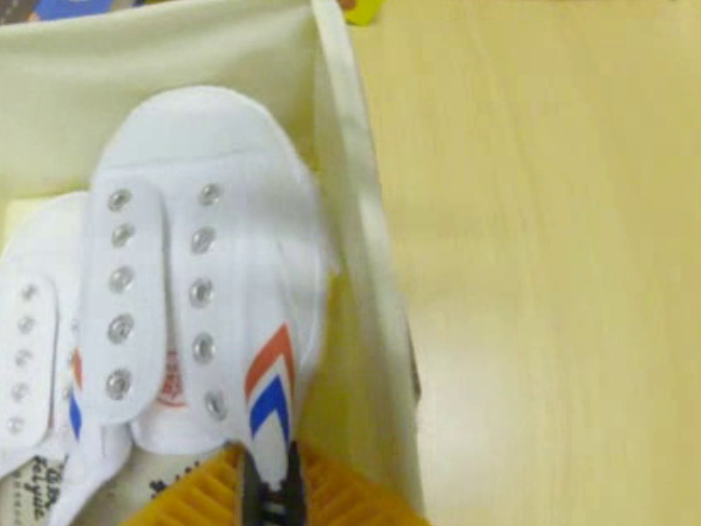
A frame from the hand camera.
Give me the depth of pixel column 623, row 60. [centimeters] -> 37.4 centimeters from the camera.
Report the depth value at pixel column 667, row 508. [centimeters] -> 24.6 centimeters or so.
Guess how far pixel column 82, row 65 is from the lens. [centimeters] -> It's 16.7 centimeters away.
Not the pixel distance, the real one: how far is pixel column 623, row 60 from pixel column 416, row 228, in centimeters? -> Around 25.4 centimeters.
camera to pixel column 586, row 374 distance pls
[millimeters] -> 279 millimeters.
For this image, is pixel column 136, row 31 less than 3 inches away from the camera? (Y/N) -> N
